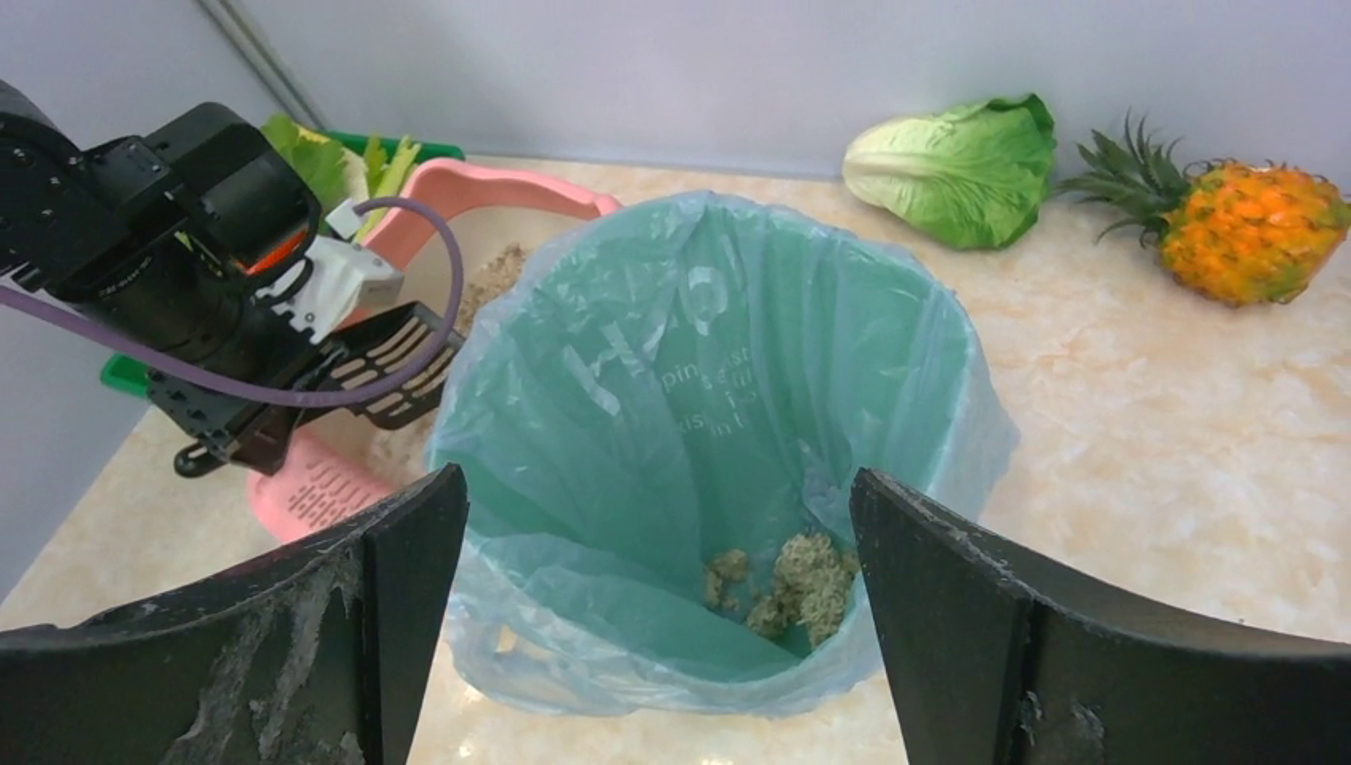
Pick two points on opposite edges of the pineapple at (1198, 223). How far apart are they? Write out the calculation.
True span: about 9.3 cm
Edges: (1178, 282), (1222, 159)
Span in the image = sqrt((1222 - 1178)^2 + (282 - 159)^2) = 131 px
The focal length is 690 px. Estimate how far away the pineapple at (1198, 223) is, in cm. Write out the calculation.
Distance from the camera = focal length * true span / span in the image = 690 * 9.3 / 131 = 49.0 cm
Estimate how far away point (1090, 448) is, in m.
0.51
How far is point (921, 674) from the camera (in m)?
0.11
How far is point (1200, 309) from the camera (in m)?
0.55
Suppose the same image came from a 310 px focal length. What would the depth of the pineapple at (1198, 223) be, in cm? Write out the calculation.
Distance from the camera = focal length * true span / span in the image = 310 * 9.3 / 131 = 22.0 cm
